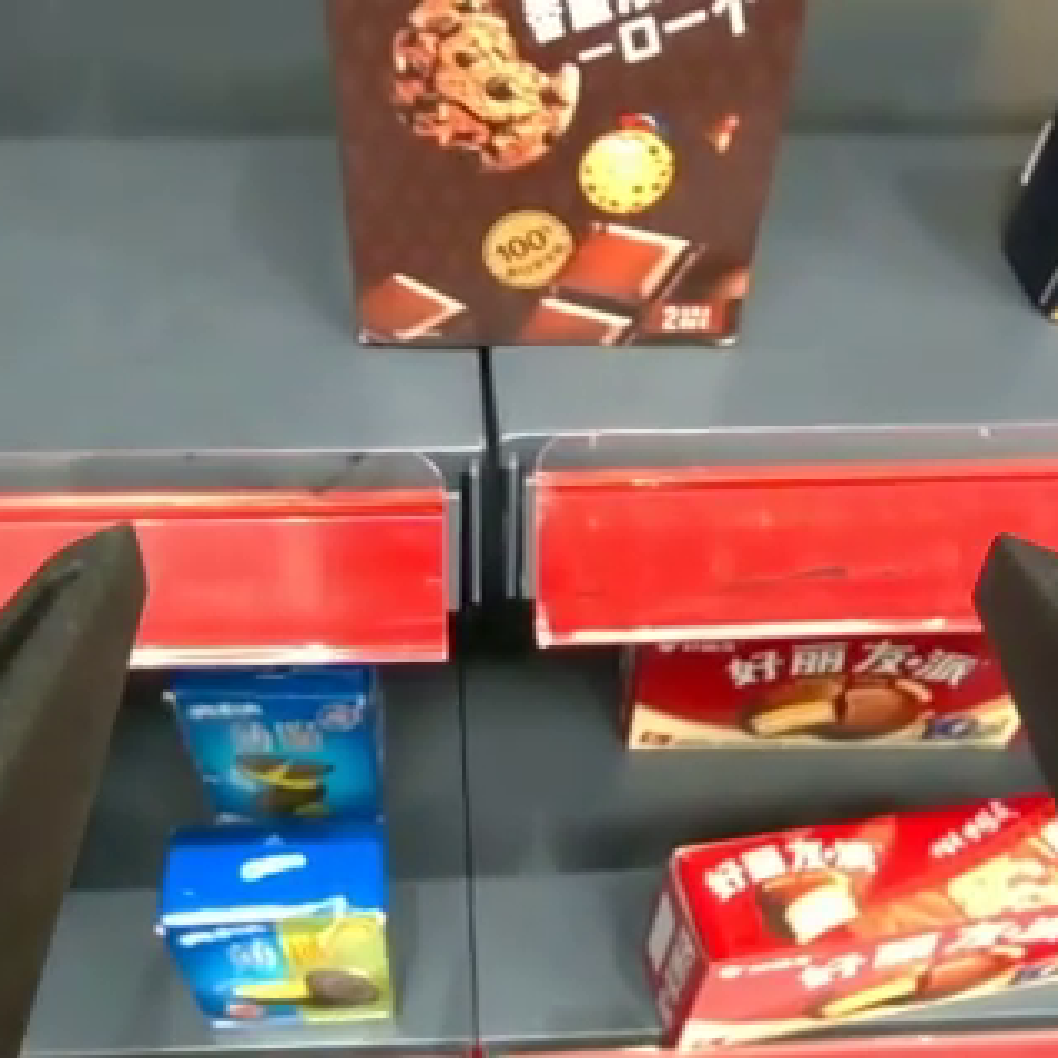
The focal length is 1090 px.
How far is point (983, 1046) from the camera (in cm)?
51.4
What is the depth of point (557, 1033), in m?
0.525
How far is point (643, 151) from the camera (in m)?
0.210
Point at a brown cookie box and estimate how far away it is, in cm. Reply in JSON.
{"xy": [547, 168], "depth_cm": 21.3}
